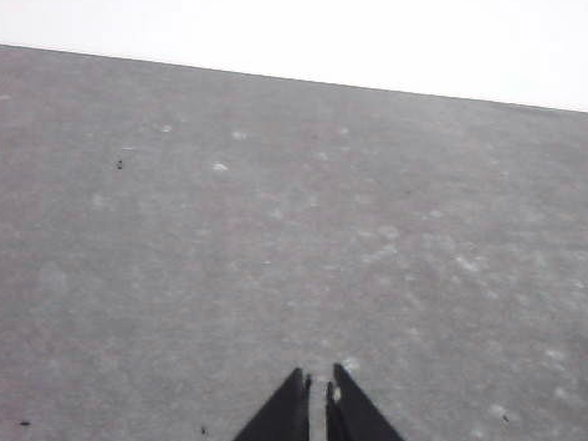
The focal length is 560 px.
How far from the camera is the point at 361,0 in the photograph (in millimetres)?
690

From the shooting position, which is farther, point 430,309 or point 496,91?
point 496,91

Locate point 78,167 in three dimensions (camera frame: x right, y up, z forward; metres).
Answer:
(-0.164, 0.040, 0.442)

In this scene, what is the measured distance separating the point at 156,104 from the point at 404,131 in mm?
263

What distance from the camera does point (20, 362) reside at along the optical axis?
0.876ft

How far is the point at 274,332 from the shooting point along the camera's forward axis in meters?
0.31

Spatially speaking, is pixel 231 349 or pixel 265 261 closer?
pixel 231 349

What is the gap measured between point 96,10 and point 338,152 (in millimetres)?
341

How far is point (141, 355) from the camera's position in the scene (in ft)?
0.92

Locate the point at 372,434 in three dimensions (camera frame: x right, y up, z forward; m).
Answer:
(0.013, -0.036, 0.092)

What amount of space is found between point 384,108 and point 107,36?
0.34m

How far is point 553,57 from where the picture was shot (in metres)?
0.75

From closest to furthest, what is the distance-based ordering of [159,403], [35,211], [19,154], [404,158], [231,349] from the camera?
[159,403]
[231,349]
[35,211]
[19,154]
[404,158]

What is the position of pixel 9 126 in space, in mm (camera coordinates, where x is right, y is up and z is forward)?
(-236, 78, 486)

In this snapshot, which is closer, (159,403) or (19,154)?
(159,403)

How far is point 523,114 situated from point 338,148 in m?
0.33

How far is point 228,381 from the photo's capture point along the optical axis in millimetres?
273

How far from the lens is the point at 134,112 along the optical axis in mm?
554

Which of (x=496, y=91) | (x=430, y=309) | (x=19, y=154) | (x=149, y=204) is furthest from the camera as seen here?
(x=496, y=91)

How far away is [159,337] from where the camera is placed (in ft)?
0.96

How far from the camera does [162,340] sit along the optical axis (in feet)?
0.96

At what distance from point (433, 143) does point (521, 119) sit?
0.20 metres

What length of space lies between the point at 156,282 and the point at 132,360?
64mm
